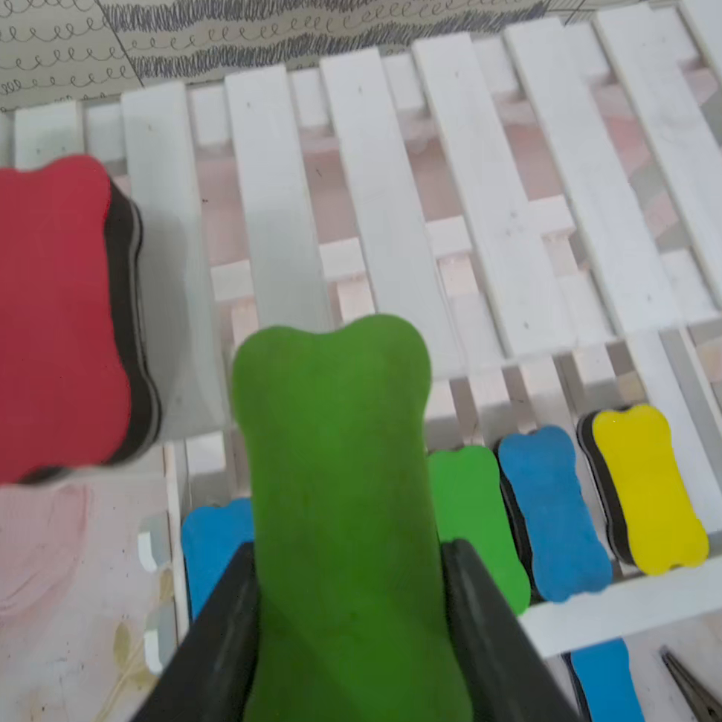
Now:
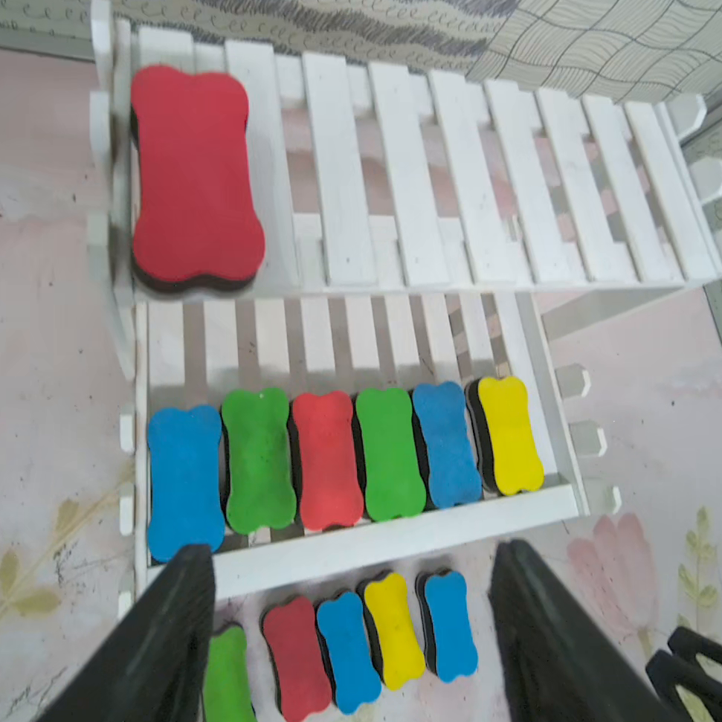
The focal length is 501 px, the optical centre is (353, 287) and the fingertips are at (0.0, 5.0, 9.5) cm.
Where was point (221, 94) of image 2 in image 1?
[70, 186]
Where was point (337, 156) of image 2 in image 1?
[275, 213]
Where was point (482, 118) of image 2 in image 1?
[503, 88]
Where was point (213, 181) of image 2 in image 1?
[52, 324]
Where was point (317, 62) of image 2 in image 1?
[245, 85]
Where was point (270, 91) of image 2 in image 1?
[180, 145]
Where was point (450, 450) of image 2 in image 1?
[559, 520]
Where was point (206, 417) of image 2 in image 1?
[240, 516]
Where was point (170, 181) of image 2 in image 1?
out of view
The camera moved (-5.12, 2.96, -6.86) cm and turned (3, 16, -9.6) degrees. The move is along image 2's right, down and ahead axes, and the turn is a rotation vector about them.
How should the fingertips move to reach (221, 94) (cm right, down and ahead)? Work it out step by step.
Same point in image 1: (70, 186)
Lens distortion: small
With the camera's turn undone = (70, 186) rotated by (-3, -16, 9.6) degrees = (-123, 124)
Parallax in x = -123 - 221 = -344 px
Pixels from centre = -123 - 353 = -476 px
Depth = (focal length · move right - pixels from centre · move ahead) / parallax = (501 · (-5.12) - (-476) · (-6.86)) / (-344) = (-2565.12 - 3265.36) / (-344) = -5830.48 / (-344) = 16.9 cm
Right of the camera ≈ -4.5 cm
Down from the camera ≈ -6.1 cm
From the fingertips = (right, down, depth) - fingertips = (-4.5, -6.1, 16.9) - (0.0, 5.0, 9.5) = (-4.5, -11.1, 7.4) cm
If I closed now, would that point be between the fingertips? no
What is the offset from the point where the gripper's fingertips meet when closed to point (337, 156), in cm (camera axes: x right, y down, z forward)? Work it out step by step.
Same point in image 1: (275, 213)
Lens distortion: small
With the camera's turn undone = (275, 213) rotated by (-3, -16, 9.6) degrees = (136, 209)
Parallax in x = 136 - 337 = -201 px
Pixels from centre = 136 - 353 = -217 px
Depth = (focal length · move right - pixels from centre · move ahead) / parallax = (501 · (-5.12) - (-217) · (-6.86)) / (-201) = (-2565.12 - 1488.62) / (-201) = -4053.74 / (-201) = 20.2 cm
Right of the camera ≈ -0.7 cm
Down from the camera ≈ -4.9 cm
From the fingertips = (right, down, depth) - fingertips = (-0.7, -4.9, 20.2) - (0.0, 5.0, 9.5) = (-0.7, -9.9, 10.7) cm
If I closed now, would that point be between the fingertips? no
